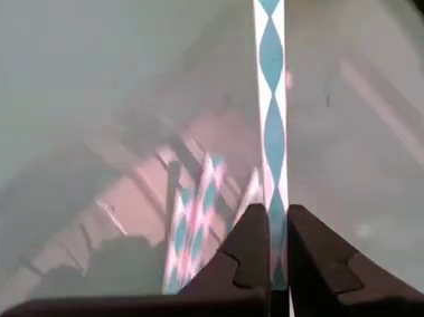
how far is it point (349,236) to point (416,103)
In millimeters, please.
approx. 142mm
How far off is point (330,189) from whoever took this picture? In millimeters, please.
approx. 269mm
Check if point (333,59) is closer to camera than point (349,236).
no
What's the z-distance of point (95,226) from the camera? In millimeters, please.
approx. 230mm
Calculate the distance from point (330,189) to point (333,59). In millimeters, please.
approx. 113mm
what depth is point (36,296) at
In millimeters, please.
approx. 214mm
